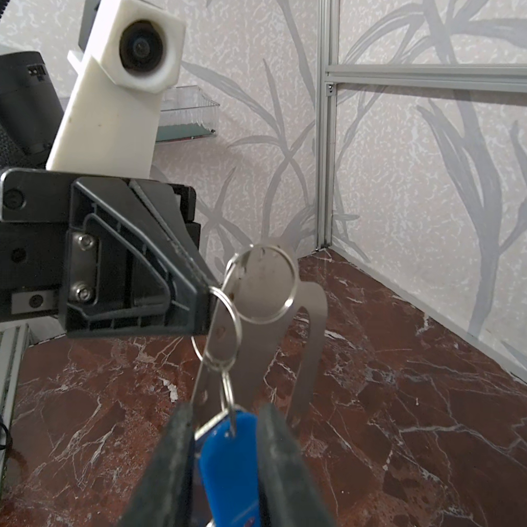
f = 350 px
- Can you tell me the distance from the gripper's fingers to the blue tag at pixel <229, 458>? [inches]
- 0.6 in.
